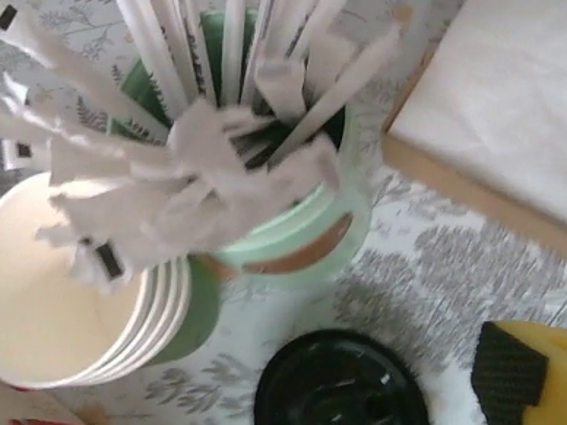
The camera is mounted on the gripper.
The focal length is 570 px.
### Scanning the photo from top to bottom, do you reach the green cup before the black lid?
yes

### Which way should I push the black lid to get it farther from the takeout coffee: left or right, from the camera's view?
right

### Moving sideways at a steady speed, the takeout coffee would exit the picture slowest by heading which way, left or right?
right

